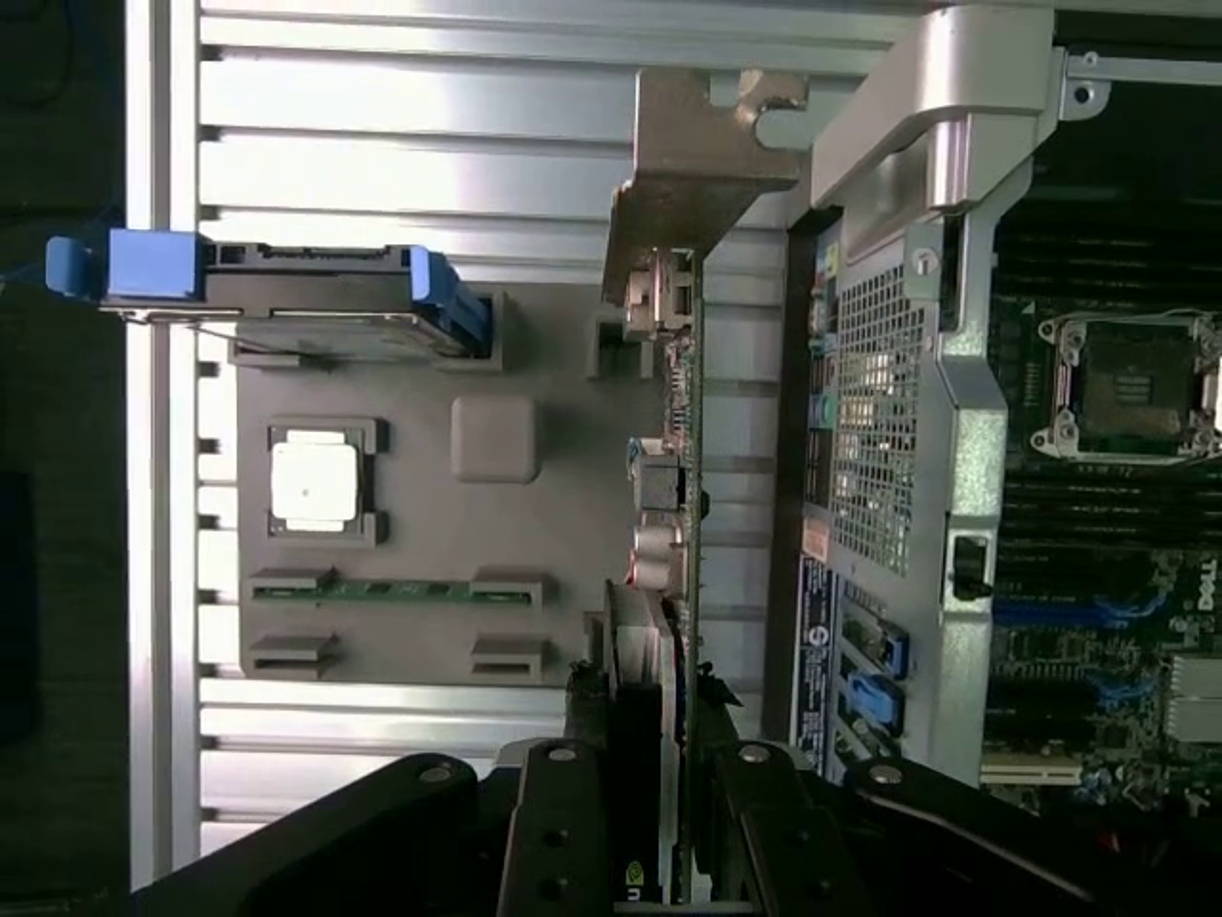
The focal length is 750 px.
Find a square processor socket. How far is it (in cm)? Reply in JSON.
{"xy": [1135, 390], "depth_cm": 37.8}
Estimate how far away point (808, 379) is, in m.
0.38
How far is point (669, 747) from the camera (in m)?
0.12
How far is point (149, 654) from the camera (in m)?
0.40
